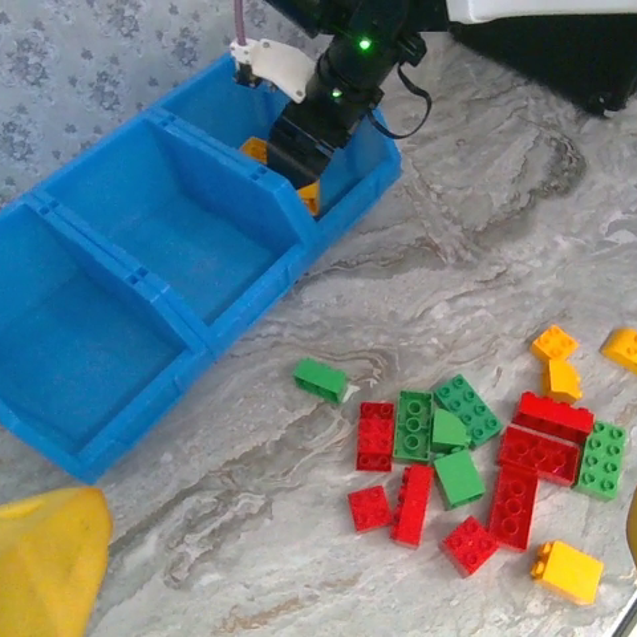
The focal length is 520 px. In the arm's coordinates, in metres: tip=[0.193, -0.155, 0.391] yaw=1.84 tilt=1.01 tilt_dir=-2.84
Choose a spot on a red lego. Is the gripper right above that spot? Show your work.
Red lego: at (542, 414)
Where the gripper would land: (388, 618)
Offset right in the picture ≈ 0.139 m
Offset up in the picture ≈ 0.156 m
Picture right, in the arm's axes = (cos(yaw), sin(yaw)) = (cos(1.84), sin(1.84)) = (-0.266, 0.964)
Picture up, in the arm's axes = (-sin(yaw), cos(yaw)) = (-0.964, -0.266)
Move = offset right · picture right + offset up · picture up = 0.139 · (-0.266, 0.964) + 0.156 · (-0.964, -0.266) = (-0.187, 0.092) m
Target = tip + move = (0.193, -0.155) + (-0.187, 0.092) = (0.006, -0.063) m
Distance to move = √((-0.187)² + 0.092²) = 0.208 m
Lined up (within 0.02 m)? 0.208 ≥ 0.02, so no
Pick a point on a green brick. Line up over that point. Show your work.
Green brick: at (600, 467)
Where the gripper would land: (388, 618)
Offset right in the picture ≈ 0.185 m
Offset up in the picture ≈ 0.112 m
Picture right, in the arm's axes = (cos(yaw), sin(yaw)) = (cos(1.84), sin(1.84)) = (-0.266, 0.964)
Picture up, in the arm's axes = (-sin(yaw), cos(yaw)) = (-0.964, -0.266)
Move = offset right · picture right + offset up · picture up = 0.185 · (-0.266, 0.964) + 0.112 · (-0.964, -0.266) = (-0.157, 0.149) m
Target = tip + move = (0.193, -0.155) + (-0.157, 0.149) = (0.036, -0.006) m
Distance to move = √((-0.157)² + 0.149²) = 0.216 m
Lined up already (within 0.02 m)? 0.216 ≥ 0.02, so no
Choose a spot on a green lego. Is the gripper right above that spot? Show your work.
Green lego: at (315, 377)
Where the gripper would land: (388, 618)
Offset right in the picture ≈ -0.062 m
Offset up in the picture ≈ 0.195 m
Picture right, in the arm's axes = (cos(yaw), sin(yaw)) = (cos(1.84), sin(1.84)) = (-0.266, 0.964)
Picture up, in the arm's axes = (-sin(yaw), cos(yaw)) = (-0.964, -0.266)
Move = offset right · picture right + offset up · picture up = -0.062 · (-0.266, 0.964) + 0.195 · (-0.964, -0.266) = (-0.171, -0.112) m
Target = tip + move = (0.193, -0.155) + (-0.171, -0.112) = (0.022, -0.267) m
Distance to move = √((-0.171)² + (-0.112)²) = 0.204 m
Lined up (within 0.02 m)? 0.204 ≥ 0.02, so no
